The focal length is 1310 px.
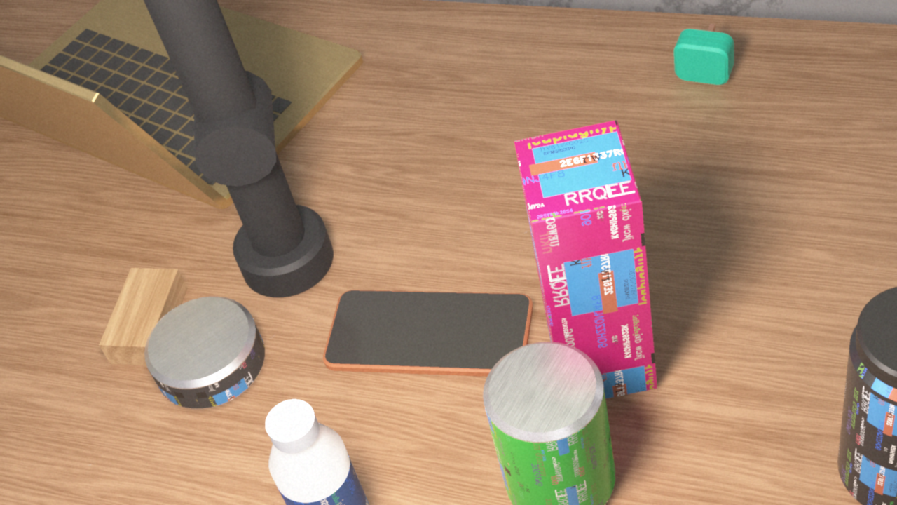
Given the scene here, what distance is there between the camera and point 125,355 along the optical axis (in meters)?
1.000

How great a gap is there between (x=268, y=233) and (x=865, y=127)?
1.571ft

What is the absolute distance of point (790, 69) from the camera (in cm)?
110.1

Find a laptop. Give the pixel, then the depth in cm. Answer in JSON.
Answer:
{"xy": [155, 94], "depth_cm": 119.9}

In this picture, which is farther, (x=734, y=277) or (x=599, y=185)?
(x=734, y=277)

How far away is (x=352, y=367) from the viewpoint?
0.964 meters

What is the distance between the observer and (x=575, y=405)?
78.6 cm

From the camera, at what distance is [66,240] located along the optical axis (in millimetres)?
1112

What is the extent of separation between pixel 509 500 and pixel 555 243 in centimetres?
19.3

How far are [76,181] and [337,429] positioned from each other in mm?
384

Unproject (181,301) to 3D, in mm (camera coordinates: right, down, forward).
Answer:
(-212, 39, 1042)

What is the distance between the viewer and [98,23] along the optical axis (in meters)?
1.288

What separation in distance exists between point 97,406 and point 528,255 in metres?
0.347

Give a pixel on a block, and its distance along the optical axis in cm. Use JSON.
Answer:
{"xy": [140, 312], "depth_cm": 101.0}

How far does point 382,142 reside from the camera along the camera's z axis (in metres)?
1.125

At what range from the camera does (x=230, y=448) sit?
94.3 cm

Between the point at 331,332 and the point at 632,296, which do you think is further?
the point at 331,332

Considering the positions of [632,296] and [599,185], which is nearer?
[599,185]

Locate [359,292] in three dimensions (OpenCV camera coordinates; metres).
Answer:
(-0.068, 0.031, 1.008)
